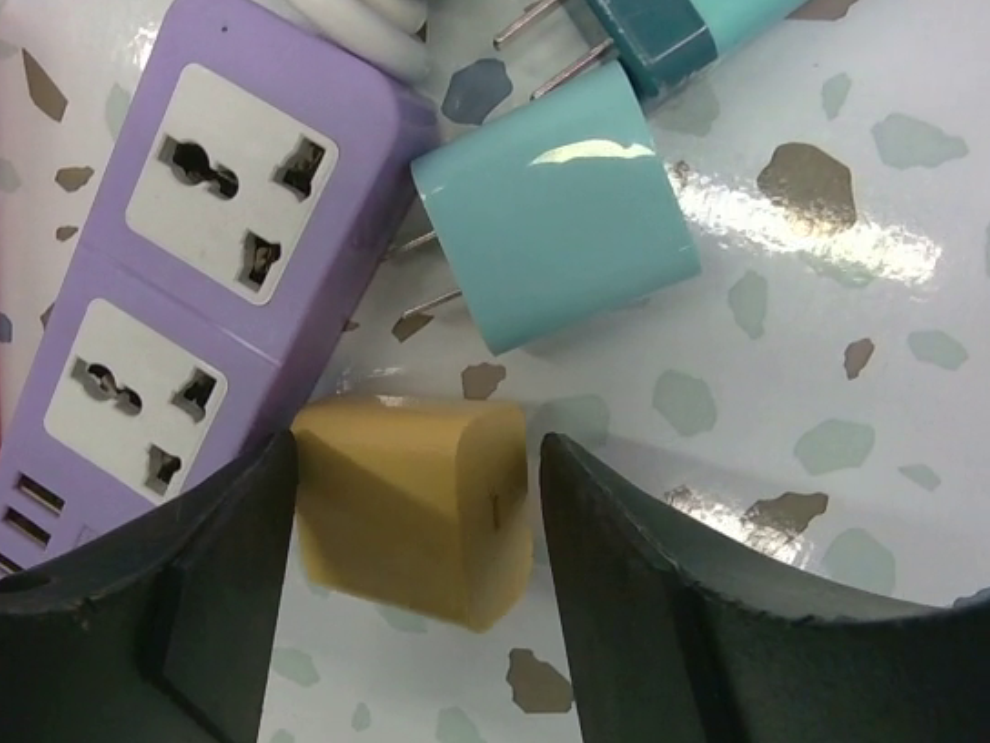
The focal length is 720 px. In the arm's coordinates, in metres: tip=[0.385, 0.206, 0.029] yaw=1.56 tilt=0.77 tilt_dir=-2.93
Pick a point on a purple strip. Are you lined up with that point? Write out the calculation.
Purple strip: pixel (191, 279)
Where the gripper would land if lowered straight down: (417, 450)
Gap right in the picture: about -0.040 m
Gap up in the picture: about 0.036 m
Picture right, in the arm's axes = (cos(yaw), sin(yaw)) = (cos(1.56), sin(1.56)) = (0.011, 1.000)
Picture up, in the arm's axes = (-sin(yaw), cos(yaw)) = (-1.000, 0.011)
Move = gap right * picture right + gap up * picture up = -0.040 * (0.011, 1.000) + 0.036 * (-1.000, 0.011) = (-0.036, -0.040) m
Goal = tip + move = (0.385, 0.206) + (-0.036, -0.040) = (0.349, 0.166) m
Length of the move = sqrt((-0.036)^2 + (-0.040)^2) = 0.054 m
Lined up (within 0.02 m)? 0.054 >= 0.02, so no
